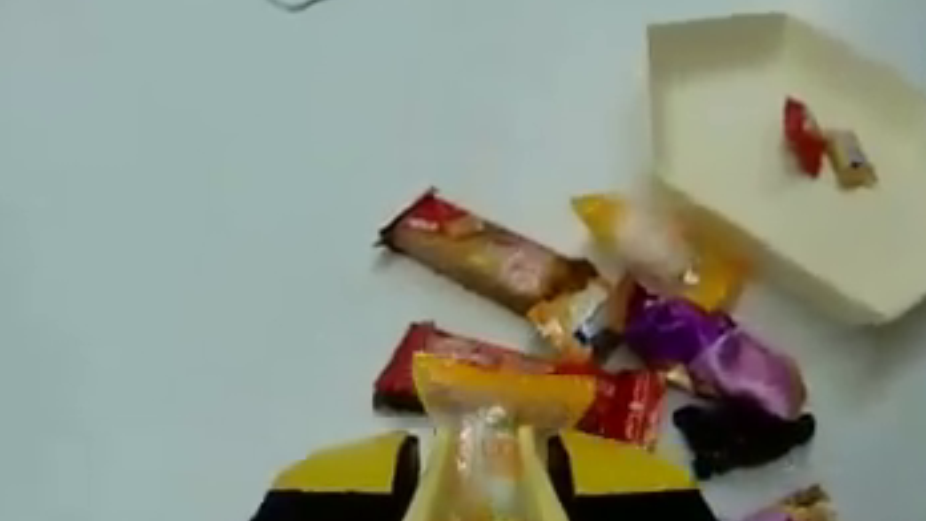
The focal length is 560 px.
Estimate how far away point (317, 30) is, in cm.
35.2
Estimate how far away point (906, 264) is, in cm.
21.3
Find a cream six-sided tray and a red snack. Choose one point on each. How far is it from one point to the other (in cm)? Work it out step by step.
Cream six-sided tray: pixel (868, 251), depth ≈ 22.0 cm
Red snack: pixel (453, 243), depth ≈ 21.8 cm
Offset in the image plane ≈ 19.6 cm
Depth offset = 22.0 − 21.8 = 0.2 cm
Straight-line distance = √(offset in the image plane² + depth offset²) = √(19.6² + 0.2²) = 19.6 cm
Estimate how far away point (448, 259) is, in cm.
21.6
